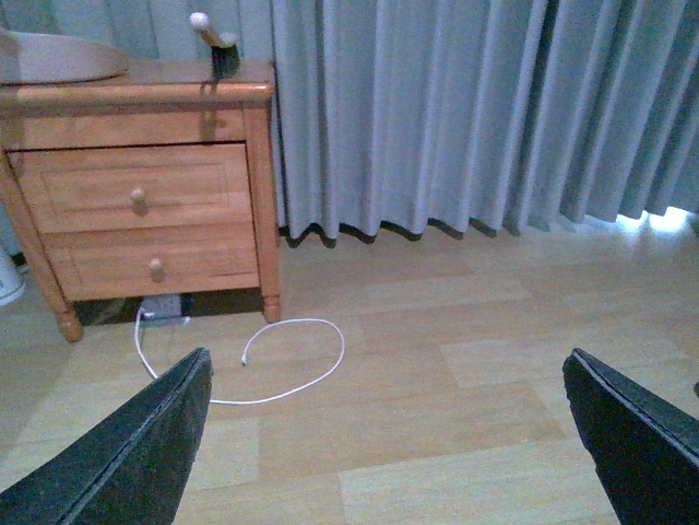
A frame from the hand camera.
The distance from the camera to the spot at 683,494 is 6.9 centimeters.
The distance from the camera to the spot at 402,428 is 75.3 centimeters.
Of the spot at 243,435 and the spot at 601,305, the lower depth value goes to the spot at 243,435.
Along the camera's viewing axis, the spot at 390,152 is 113.5 centimeters out.
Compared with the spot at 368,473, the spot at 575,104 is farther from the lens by 39.5 centimeters.
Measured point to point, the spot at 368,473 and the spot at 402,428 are 10.6 centimeters apart.
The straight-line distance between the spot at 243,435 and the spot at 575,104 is 106.9 centimeters.
